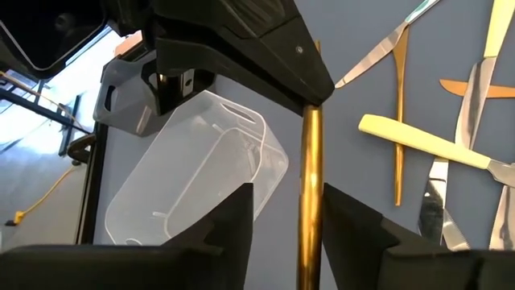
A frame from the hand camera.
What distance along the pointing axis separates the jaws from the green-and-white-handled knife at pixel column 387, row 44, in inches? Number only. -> 9.3
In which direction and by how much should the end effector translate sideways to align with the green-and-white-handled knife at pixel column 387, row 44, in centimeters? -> right: 14.2
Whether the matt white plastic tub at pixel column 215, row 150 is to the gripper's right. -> No
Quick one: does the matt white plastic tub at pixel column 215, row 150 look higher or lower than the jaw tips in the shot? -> Higher
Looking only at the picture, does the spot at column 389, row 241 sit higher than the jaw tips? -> No
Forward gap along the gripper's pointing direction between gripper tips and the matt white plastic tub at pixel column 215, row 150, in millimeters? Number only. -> 253
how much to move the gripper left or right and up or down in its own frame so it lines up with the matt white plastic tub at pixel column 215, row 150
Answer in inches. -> left: 2.9 and down: 3.0
